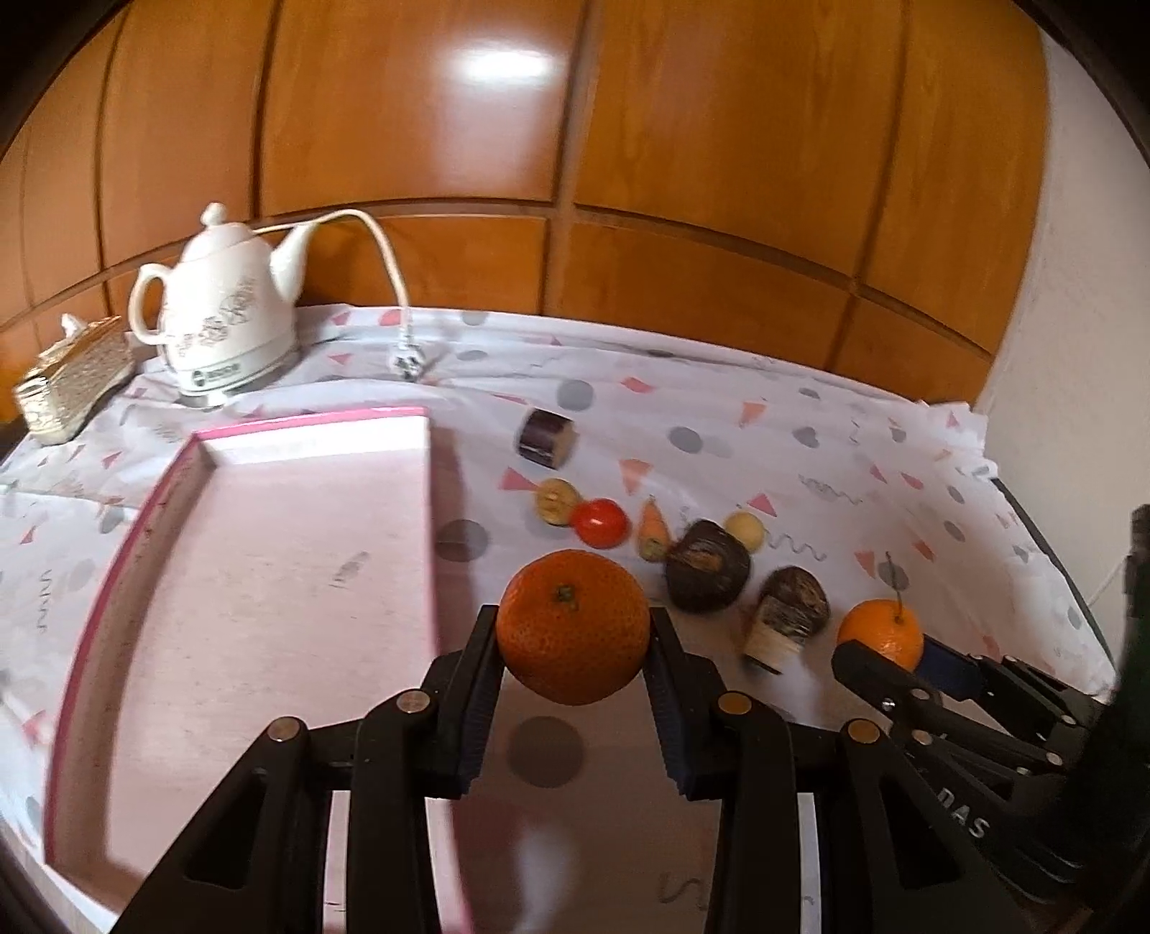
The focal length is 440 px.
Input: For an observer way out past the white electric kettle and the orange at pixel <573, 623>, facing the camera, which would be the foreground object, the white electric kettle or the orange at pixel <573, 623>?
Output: The white electric kettle.
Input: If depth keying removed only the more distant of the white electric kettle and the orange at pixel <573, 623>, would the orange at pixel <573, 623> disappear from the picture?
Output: No.
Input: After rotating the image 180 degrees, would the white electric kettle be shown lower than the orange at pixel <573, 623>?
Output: Yes.
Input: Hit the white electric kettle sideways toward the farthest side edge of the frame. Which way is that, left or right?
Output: Right.
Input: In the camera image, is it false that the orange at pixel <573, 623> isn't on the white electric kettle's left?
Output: No.
